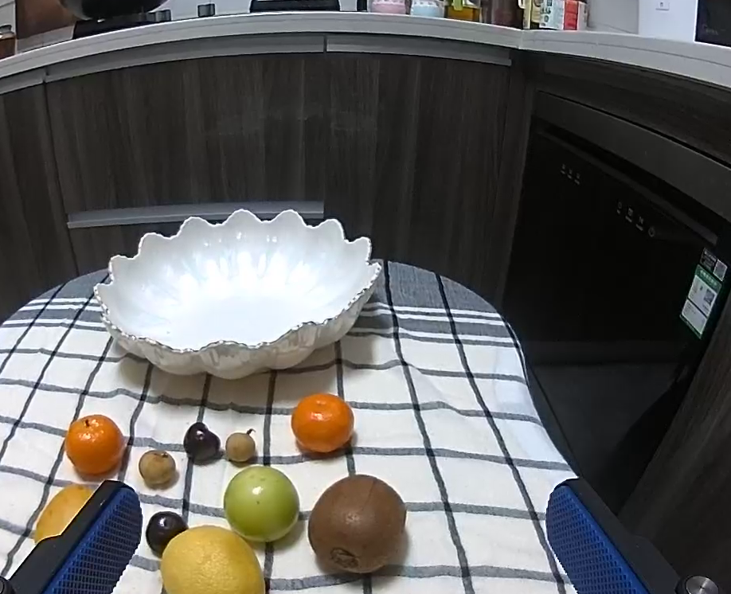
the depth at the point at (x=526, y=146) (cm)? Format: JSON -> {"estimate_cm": 93.7}
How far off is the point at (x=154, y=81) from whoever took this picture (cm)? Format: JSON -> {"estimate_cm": 84.5}
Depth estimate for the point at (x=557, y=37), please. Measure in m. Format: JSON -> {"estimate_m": 0.671}
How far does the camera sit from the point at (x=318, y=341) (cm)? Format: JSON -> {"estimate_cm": 40.9}
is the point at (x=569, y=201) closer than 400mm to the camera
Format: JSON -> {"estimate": false}
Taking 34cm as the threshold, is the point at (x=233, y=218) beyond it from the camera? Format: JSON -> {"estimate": true}
